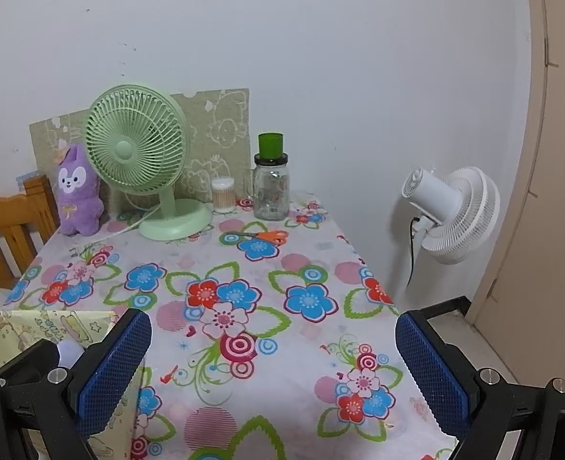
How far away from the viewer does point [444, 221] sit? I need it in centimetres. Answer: 72 centimetres
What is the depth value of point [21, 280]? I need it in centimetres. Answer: 44 centimetres
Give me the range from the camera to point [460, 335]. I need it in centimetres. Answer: 118 centimetres
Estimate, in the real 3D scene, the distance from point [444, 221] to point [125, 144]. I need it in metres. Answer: 0.77 metres
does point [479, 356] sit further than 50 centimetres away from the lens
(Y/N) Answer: Y
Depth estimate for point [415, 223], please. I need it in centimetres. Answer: 75 centimetres
